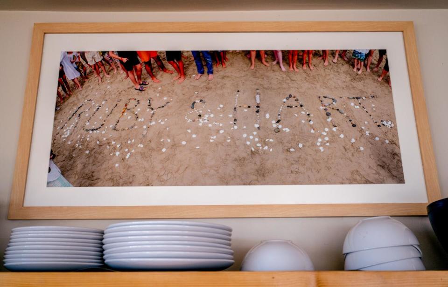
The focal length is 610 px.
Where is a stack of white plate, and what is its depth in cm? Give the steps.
Pixel: (168, 245)
Opposite edges: (103, 245), (229, 246)
Size in pixels = √((229 − 103)² + (246 − 245)²) = 126 px
Actual size ≈ 25.1 cm
Distance from the camera = focal length × actual size / size in pixels = 610 × 25.1 / 126 = 121.5 cm
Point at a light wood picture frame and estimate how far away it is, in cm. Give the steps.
Pixel: (220, 210)
Opposite edges: (21, 135), (426, 126)
Size in pixels = √((426 − 21)² + (135 − 126)²) = 405 px
Actual size ≈ 101.3 cm
Distance from the camera = focal length × actual size / size in pixels = 610 × 101.3 / 405 = 152.6 cm
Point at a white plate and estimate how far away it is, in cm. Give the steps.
Pixel: (168, 249)
Opposite edges: (105, 250), (233, 251)
Size in pixels = √((233 − 105)² + (251 − 250)²) = 128 px
Actual size ≈ 25.3 cm
Distance from the camera = focal length × actual size / size in pixels = 610 × 25.3 / 128 = 120.6 cm
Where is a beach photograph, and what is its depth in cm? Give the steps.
Pixel: (226, 119)
Opposite edges: (55, 119), (394, 117)
Size in pixels = √((394 − 55)² + (119 − 117)²) = 339 px
Actual size ≈ 86.7 cm
Distance from the camera = focal length × actual size / size in pixels = 610 × 86.7 / 339 = 156.0 cm
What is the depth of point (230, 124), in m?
1.55
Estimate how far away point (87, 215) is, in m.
1.47
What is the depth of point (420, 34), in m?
1.66
